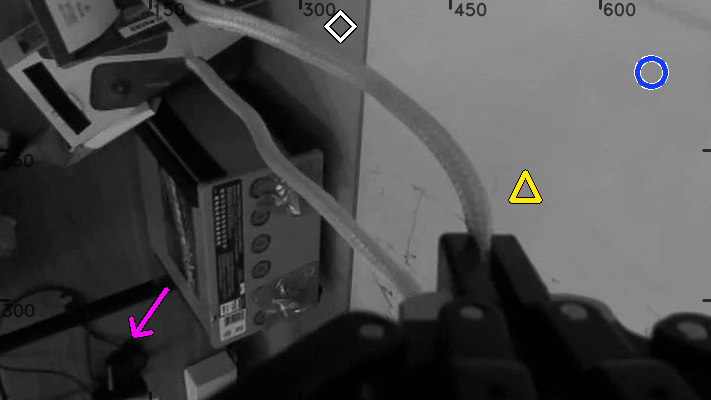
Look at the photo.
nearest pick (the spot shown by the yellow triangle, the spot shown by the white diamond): spot shown by the yellow triangle
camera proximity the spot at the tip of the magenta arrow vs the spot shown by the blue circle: spot shown by the blue circle
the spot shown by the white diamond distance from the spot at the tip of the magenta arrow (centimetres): 57
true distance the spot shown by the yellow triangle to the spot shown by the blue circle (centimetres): 15
